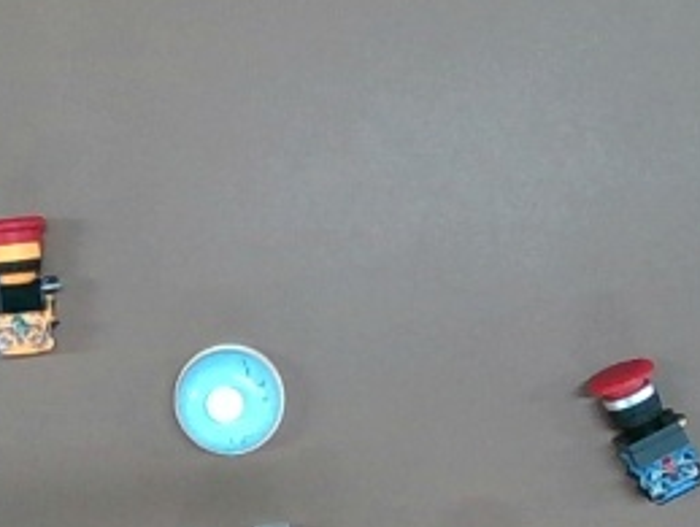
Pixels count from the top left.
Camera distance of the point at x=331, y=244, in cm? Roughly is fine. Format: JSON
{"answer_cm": 61}
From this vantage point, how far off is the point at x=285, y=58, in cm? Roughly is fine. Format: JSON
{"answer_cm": 61}
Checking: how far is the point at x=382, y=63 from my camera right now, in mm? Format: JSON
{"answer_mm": 618}
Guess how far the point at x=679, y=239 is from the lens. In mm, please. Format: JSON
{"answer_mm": 624}
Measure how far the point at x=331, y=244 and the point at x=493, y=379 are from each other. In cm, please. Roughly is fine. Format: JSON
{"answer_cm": 12}
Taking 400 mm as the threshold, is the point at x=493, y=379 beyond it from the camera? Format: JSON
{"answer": true}
